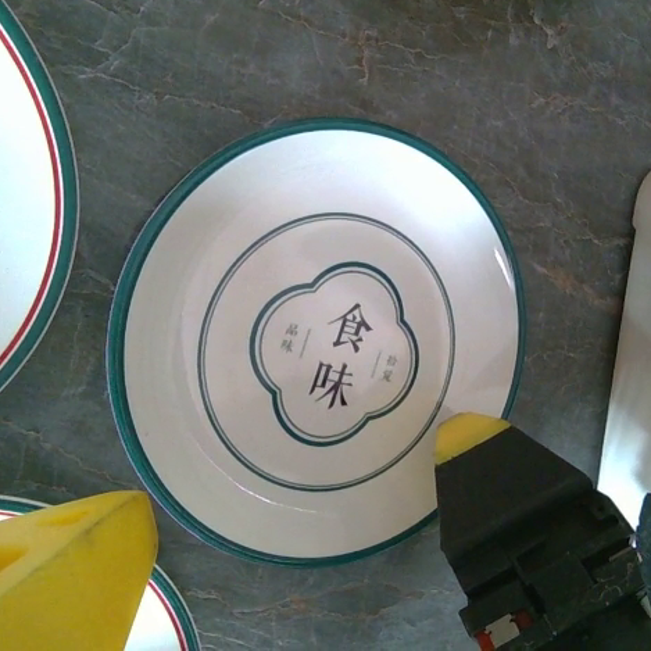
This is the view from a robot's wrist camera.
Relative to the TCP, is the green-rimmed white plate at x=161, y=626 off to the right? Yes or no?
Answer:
No.
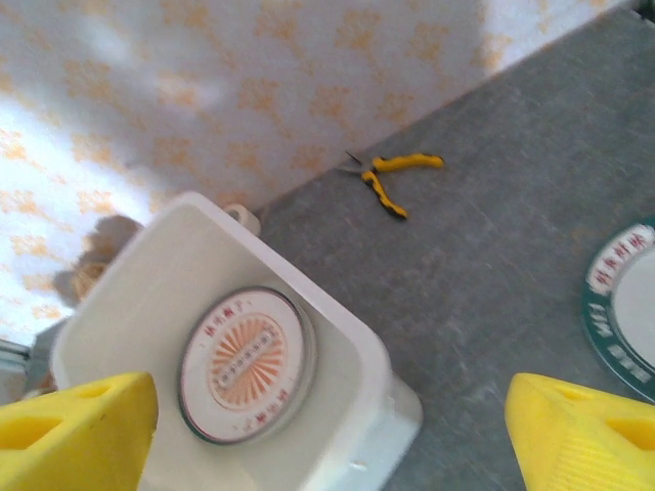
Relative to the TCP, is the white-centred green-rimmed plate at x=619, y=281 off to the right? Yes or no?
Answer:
Yes.
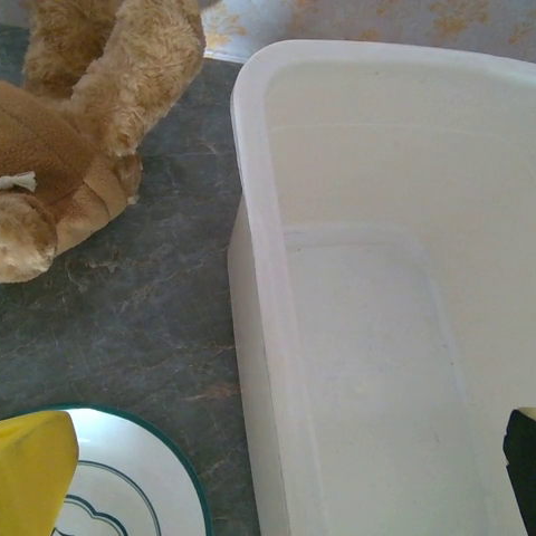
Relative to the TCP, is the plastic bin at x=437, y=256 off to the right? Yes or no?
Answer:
Yes.
